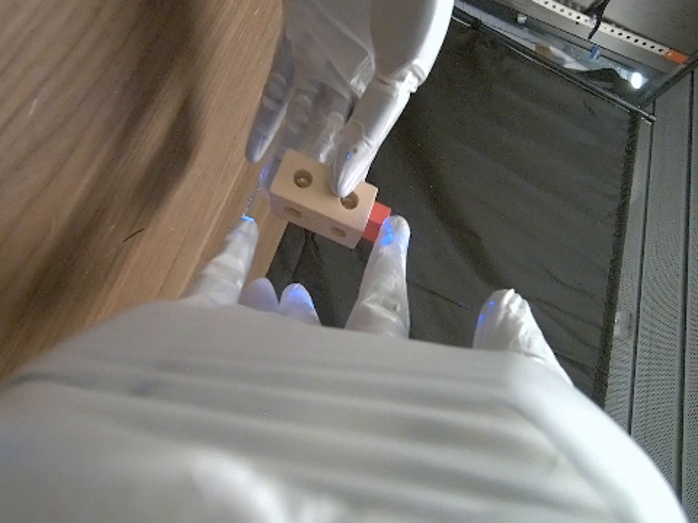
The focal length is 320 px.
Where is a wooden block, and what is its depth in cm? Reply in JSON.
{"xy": [306, 204], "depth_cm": 19.1}
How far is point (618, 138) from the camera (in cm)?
94.2
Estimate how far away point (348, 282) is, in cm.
72.9
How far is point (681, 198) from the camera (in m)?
1.449
